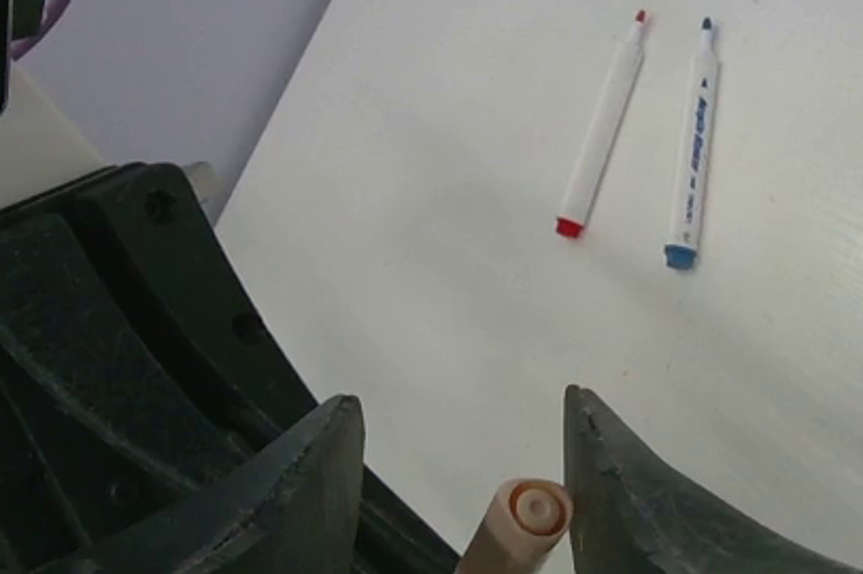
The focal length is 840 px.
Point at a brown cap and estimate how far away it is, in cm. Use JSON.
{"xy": [526, 519], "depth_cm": 12.6}
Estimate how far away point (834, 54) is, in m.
0.31
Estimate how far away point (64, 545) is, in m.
0.18
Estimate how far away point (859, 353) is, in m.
0.27
